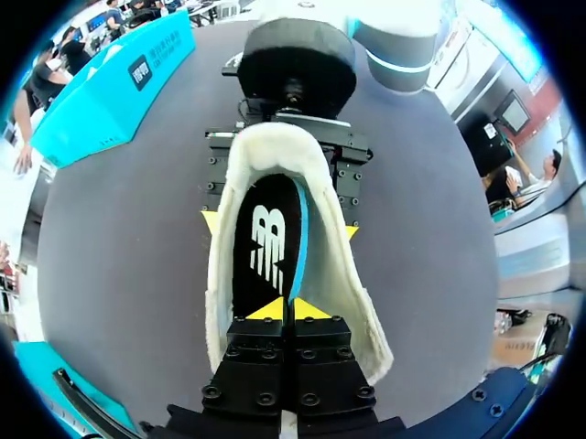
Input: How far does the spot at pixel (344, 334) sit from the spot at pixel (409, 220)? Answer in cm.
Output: 18.5
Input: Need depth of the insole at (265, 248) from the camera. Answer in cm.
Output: 12.5
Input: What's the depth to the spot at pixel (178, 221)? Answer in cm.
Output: 17.9
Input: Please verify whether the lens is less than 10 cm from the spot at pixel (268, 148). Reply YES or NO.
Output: YES.
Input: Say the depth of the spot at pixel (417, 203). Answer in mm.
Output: 211
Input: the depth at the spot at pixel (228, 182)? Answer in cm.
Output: 9.6
